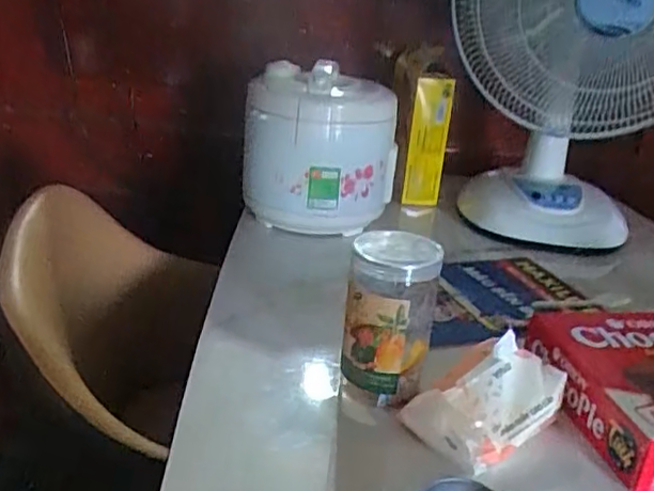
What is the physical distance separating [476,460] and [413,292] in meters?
0.155

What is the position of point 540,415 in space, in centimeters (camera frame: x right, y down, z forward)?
(18.9, 15.1, 59.1)

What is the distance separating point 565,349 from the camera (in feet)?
2.157

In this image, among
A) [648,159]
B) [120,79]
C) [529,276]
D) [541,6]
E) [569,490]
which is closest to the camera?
[569,490]

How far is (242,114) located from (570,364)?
627mm

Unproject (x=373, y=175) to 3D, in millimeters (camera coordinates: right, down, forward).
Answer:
(71, -108, 1025)

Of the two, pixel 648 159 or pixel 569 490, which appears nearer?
pixel 569 490

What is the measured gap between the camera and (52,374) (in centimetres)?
60.7

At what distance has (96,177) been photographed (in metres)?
1.339

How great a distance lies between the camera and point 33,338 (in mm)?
623

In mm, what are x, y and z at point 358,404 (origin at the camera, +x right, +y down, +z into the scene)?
(31, 154, 648)

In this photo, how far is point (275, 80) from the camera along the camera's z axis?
3.348ft

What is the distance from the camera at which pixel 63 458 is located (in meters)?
1.770

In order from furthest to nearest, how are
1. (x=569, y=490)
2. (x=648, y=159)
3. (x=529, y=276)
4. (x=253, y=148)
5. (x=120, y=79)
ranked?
(x=648, y=159) > (x=120, y=79) > (x=253, y=148) > (x=529, y=276) > (x=569, y=490)

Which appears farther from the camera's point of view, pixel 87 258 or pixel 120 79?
pixel 120 79

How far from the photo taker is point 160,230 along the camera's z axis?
1.295 m

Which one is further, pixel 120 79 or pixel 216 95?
pixel 120 79

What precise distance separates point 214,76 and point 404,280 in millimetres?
557

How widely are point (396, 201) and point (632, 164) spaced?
1.997ft

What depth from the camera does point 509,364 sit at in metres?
0.610

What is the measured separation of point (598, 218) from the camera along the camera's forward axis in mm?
1092

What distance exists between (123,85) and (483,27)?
62.8 centimetres

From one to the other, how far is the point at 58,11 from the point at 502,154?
0.913 meters
